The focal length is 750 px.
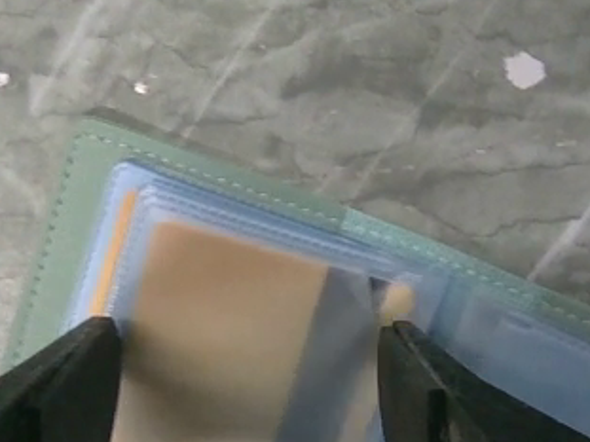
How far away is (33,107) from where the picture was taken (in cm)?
15.3

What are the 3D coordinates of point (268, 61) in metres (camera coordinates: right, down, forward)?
(-0.005, -0.031, 0.149)

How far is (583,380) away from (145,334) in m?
0.095

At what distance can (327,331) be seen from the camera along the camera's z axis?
16.0 cm

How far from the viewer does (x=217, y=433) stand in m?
0.165

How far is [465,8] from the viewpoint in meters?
0.145

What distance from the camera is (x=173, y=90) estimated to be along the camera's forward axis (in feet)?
0.495

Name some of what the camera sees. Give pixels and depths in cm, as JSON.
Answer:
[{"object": "tan credit card", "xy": [217, 423], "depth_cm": 16.4}]

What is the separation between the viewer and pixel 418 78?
0.487ft

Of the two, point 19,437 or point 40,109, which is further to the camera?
point 40,109

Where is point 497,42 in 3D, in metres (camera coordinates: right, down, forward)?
(0.039, -0.034, 0.146)

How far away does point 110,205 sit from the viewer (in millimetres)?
157

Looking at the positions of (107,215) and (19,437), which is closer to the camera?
(19,437)

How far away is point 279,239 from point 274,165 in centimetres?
1.5

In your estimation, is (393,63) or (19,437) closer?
(19,437)

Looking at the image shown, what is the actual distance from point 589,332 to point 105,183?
0.107 meters

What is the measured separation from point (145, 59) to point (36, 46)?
2.2 centimetres

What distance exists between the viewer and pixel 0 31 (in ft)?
0.491
